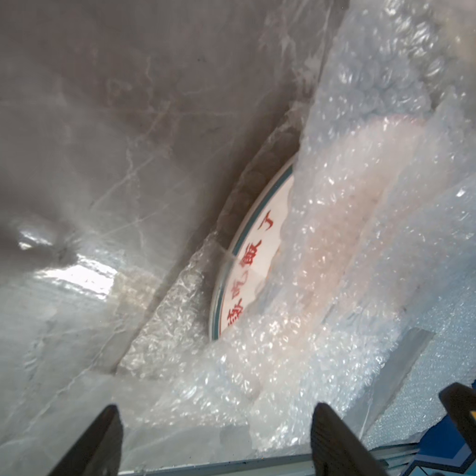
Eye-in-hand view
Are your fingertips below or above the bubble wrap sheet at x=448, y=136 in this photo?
Below.
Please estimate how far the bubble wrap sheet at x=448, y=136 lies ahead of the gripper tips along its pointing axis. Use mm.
131 mm.
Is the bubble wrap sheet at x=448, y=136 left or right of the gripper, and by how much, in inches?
5 in right.
